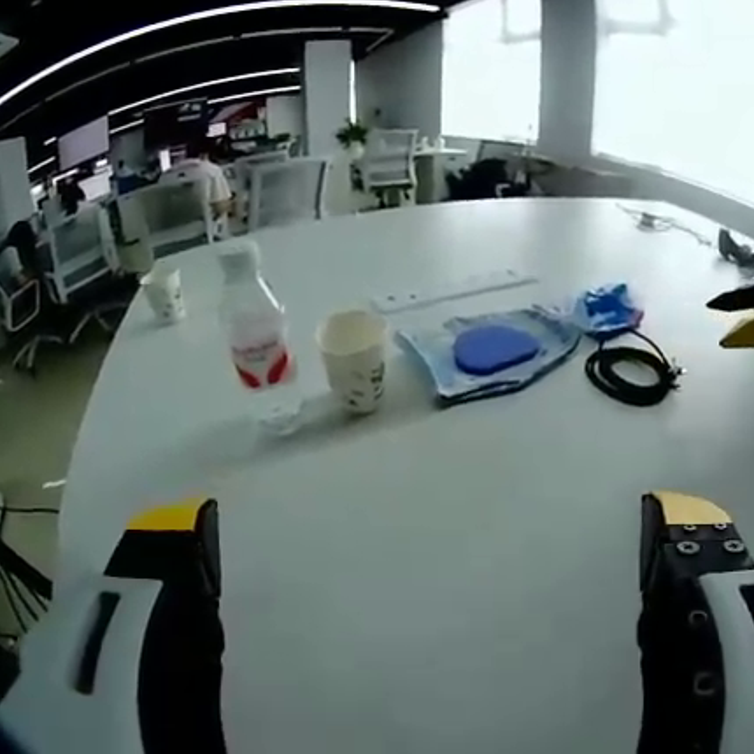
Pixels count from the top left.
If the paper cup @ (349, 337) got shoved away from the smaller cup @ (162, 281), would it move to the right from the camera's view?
yes

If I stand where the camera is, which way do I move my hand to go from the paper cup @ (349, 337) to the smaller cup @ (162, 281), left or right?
left

